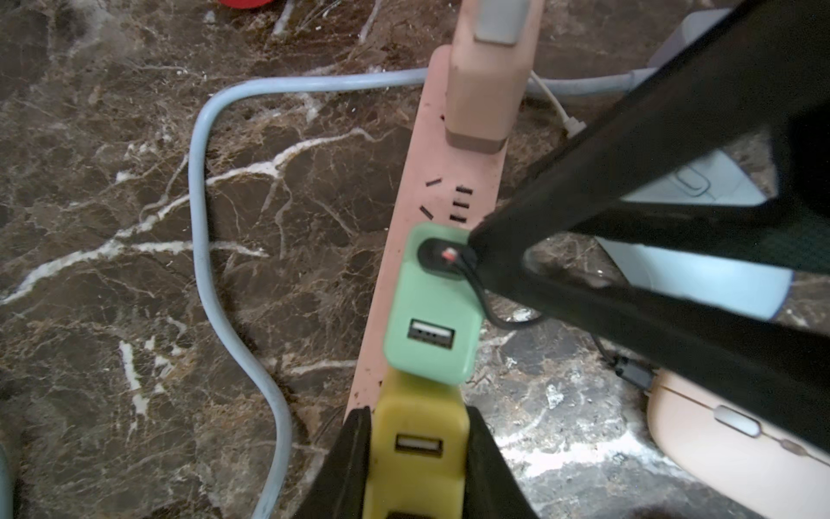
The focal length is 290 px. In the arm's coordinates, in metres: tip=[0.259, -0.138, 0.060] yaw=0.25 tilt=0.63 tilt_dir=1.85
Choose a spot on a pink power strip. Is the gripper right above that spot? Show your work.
Pink power strip: at (453, 193)
Spot straight below the gripper: (411, 424)
Offset right in the image ≈ 0.019 m
Offset up in the image ≈ 0.083 m
Image right, in the arm's axes = (cos(yaw), sin(yaw)) = (cos(0.25), sin(0.25)) = (0.969, 0.247)
Image up, in the arm's axes = (-sin(yaw), cos(yaw)) = (-0.247, 0.969)
Move = offset right × image right + offset up × image up = 0.019 × (0.969, 0.247) + 0.083 × (-0.247, 0.969) = (-0.002, 0.085) m
Target = tip + move = (0.259, -0.138) + (-0.002, 0.085) = (0.257, -0.053) m
Length of the move = √((-0.002)² + 0.085²) = 0.085 m
Lined up (within 0.02 m)? 0.085 ≥ 0.02, so no
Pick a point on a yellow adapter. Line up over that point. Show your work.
Yellow adapter: at (415, 476)
Spot straight below the gripper: (411, 424)
Offset right in the image ≈ 0.001 m
Offset up in the image ≈ -0.004 m
Image right, in the arm's axes = (cos(yaw), sin(yaw)) = (cos(0.25), sin(0.25)) = (0.969, 0.247)
Image up, in the arm's axes = (-sin(yaw), cos(yaw)) = (-0.247, 0.969)
Move = offset right × image right + offset up × image up = 0.001 × (0.969, 0.247) + (-0.004) × (-0.247, 0.969) = (0.002, -0.004) m
Target = tip + move = (0.259, -0.138) + (0.002, -0.004) = (0.261, -0.142) m
Length of the move = √(0.002² + (-0.004)²) = 0.004 m
Lined up to begin with (within 0.02 m)? 0.004 < 0.02, so yes
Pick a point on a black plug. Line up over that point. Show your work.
Black plug: at (439, 262)
Spot straight below the gripper: (411, 424)
Offset right in the image ≈ 0.009 m
Offset up in the image ≈ 0.046 m
Image right, in the arm's axes = (cos(yaw), sin(yaw)) = (cos(0.25), sin(0.25)) = (0.969, 0.247)
Image up, in the arm's axes = (-sin(yaw), cos(yaw)) = (-0.247, 0.969)
Move = offset right × image right + offset up × image up = 0.009 × (0.969, 0.247) + 0.046 × (-0.247, 0.969) = (-0.003, 0.047) m
Target = tip + move = (0.259, -0.138) + (-0.003, 0.047) = (0.256, -0.091) m
Length of the move = √((-0.003)² + 0.047²) = 0.047 m
Lined up to begin with (within 0.02 m)? 0.047 ≥ 0.02, so no
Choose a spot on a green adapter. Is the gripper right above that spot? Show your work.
Green adapter: at (431, 314)
Spot straight below the gripper: (411, 424)
Offset right in the image ≈ 0.006 m
Offset up in the image ≈ 0.033 m
Image right, in the arm's axes = (cos(yaw), sin(yaw)) = (cos(0.25), sin(0.25)) = (0.969, 0.247)
Image up, in the arm's axes = (-sin(yaw), cos(yaw)) = (-0.247, 0.969)
Move = offset right × image right + offset up × image up = 0.006 × (0.969, 0.247) + 0.033 × (-0.247, 0.969) = (-0.002, 0.033) m
Target = tip + move = (0.259, -0.138) + (-0.002, 0.033) = (0.257, -0.105) m
Length of the move = √((-0.002)² + 0.033²) = 0.033 m
Lined up (within 0.02 m)? 0.033 ≥ 0.02, so no
